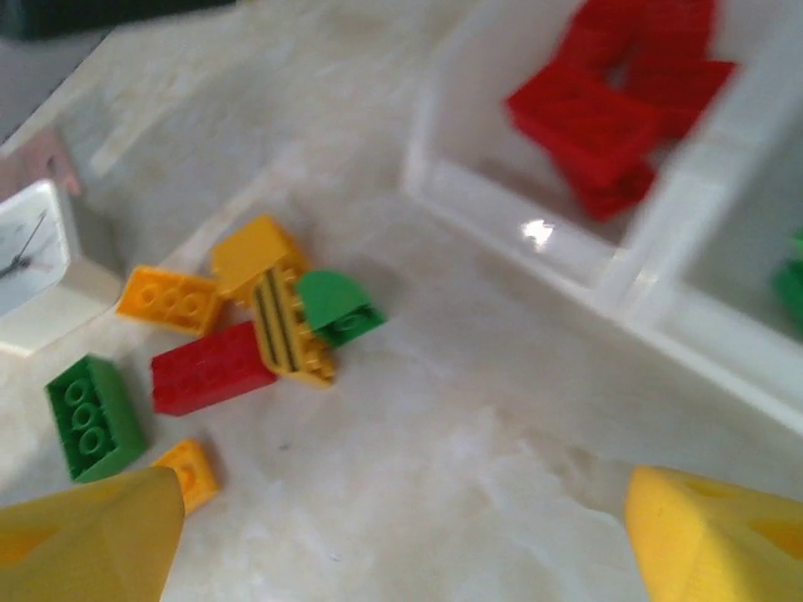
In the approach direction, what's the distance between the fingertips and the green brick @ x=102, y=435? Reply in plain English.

13.4 cm more.

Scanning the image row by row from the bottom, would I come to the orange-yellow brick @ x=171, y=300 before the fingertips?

No.

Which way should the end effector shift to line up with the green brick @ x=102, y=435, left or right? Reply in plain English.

Left, as far as I can tell.

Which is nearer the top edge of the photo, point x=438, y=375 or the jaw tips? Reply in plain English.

Point x=438, y=375 is closer to the top edge than the jaw tips.

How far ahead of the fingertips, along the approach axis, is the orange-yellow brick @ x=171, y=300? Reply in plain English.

18.8 cm or so.

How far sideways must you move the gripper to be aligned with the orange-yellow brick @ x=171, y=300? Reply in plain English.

Roughly 13.2 cm left for the orange-yellow brick @ x=171, y=300.

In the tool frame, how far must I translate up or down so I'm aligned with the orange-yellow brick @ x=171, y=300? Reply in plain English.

The up/down offset of the orange-yellow brick @ x=171, y=300 from the tool axis, in the gripper's frame, is 4.7 cm down.

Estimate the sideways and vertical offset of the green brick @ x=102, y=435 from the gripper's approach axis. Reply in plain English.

The alignment correction needed for the green brick @ x=102, y=435 in the tool frame is 15.8 cm left and 10.1 cm down.

